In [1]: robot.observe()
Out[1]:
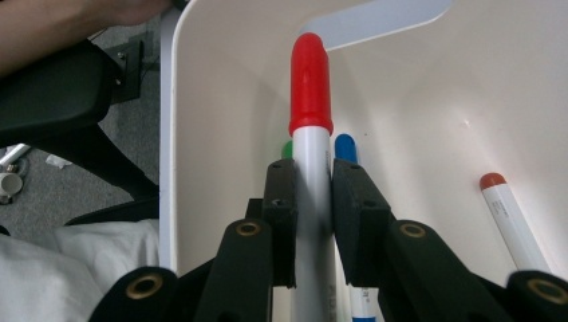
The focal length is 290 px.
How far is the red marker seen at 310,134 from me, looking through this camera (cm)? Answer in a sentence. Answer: The red marker seen at 310,134 appears at a camera distance of 10.8 cm.
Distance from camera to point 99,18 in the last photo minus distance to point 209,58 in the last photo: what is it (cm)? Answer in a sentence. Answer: Point 99,18 in the last photo is more remote from the camera than point 209,58 in the last photo by 15.4 cm.
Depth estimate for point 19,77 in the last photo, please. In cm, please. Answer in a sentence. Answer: The camera sees point 19,77 in the last photo at a depth of 29.1 cm.
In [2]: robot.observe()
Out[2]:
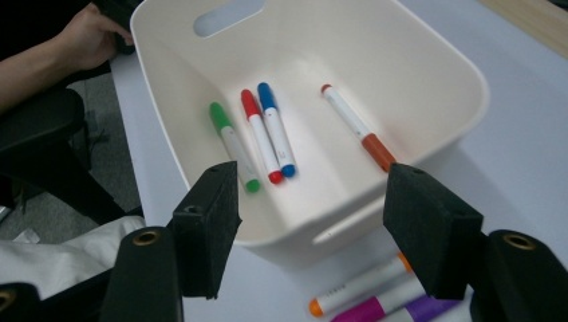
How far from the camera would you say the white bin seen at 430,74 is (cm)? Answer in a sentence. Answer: The distance from the camera to the white bin seen at 430,74 comes out to 20.5 cm.
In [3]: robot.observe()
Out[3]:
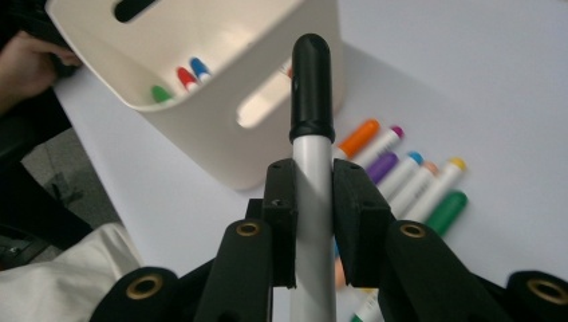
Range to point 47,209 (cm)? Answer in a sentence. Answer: Measured from the camera, point 47,209 is 49.8 cm away.
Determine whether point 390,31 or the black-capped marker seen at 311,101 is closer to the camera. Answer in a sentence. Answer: Of the black-capped marker seen at 311,101 and point 390,31, the one nearer the lens is the black-capped marker seen at 311,101.
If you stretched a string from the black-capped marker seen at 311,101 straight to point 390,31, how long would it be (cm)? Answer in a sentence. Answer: A straight line from the black-capped marker seen at 311,101 to point 390,31 would be 31.1 cm long.
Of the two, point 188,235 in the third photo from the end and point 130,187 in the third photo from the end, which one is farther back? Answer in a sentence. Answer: Comparing point 130,187 in the third photo from the end and point 188,235 in the third photo from the end, the more distant object is point 130,187 in the third photo from the end.
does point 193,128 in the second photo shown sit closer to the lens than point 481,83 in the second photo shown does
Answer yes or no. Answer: No.
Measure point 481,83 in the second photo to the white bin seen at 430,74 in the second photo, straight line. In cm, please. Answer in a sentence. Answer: The distance separating point 481,83 in the second photo and the white bin seen at 430,74 in the second photo is roughly 5.0 cm.
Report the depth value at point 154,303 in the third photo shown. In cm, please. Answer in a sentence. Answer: Point 154,303 in the third photo shown is at a depth of 5.1 cm.
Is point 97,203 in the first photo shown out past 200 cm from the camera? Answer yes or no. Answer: No.
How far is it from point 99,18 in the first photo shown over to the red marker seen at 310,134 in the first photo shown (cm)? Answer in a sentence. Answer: Going straight from point 99,18 in the first photo shown to the red marker seen at 310,134 in the first photo shown covers 29.2 cm.
